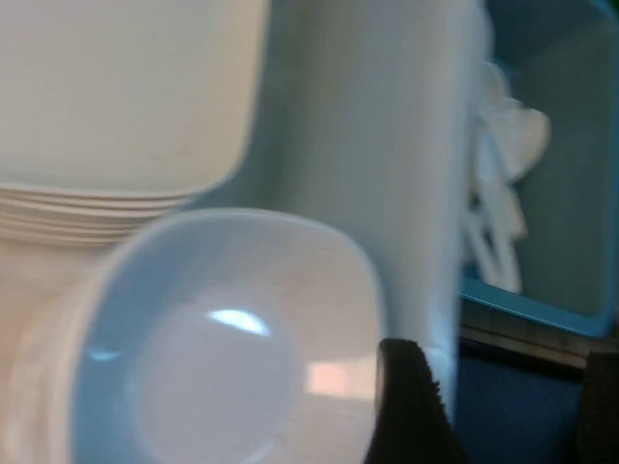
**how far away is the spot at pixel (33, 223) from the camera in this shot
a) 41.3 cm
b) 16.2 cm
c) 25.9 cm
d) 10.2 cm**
c) 25.9 cm

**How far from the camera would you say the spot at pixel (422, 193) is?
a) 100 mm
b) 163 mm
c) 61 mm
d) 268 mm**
d) 268 mm

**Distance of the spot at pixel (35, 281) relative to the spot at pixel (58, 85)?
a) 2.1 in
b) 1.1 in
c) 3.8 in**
c) 3.8 in

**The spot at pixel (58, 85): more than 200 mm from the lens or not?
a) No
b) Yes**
b) Yes

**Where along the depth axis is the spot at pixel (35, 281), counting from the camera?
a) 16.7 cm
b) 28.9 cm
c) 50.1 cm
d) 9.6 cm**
b) 28.9 cm

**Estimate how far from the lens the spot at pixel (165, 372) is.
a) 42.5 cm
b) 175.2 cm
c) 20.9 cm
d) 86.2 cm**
c) 20.9 cm

